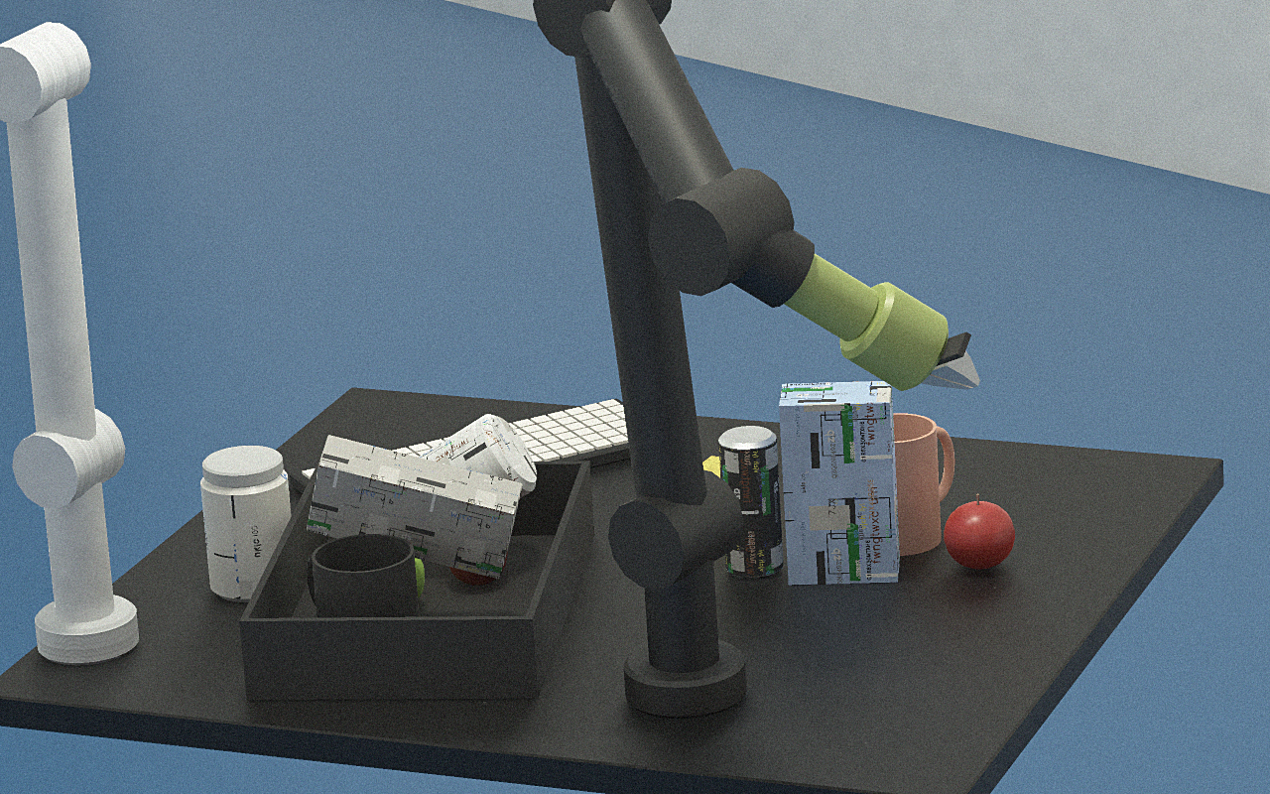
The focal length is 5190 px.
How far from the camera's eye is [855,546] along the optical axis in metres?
4.726

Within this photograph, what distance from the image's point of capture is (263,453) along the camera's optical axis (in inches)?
188.36

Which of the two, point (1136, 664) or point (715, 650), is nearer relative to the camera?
point (715, 650)

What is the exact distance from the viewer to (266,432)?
7.174 meters

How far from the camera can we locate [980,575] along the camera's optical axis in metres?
4.741

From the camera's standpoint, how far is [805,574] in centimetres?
474.0

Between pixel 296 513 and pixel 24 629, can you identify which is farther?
pixel 24 629

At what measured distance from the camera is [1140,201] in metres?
7.887

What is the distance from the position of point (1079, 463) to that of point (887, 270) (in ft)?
8.793

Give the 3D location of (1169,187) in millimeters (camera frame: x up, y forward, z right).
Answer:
(321, 7946, 818)

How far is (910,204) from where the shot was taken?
26.052 feet

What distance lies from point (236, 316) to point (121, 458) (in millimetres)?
2990

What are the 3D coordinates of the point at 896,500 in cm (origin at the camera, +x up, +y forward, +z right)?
(-9.5, 475.2, 23.9)

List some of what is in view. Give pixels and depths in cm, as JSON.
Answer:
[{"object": "jar", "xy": [242, 516], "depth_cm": 475.0}, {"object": "can", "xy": [756, 498], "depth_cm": 473.2}]

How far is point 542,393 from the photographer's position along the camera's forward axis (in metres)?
7.253

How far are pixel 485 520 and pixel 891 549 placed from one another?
38.1cm

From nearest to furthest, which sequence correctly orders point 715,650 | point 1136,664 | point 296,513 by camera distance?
point 715,650 < point 296,513 < point 1136,664

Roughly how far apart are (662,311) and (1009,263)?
3.317 meters
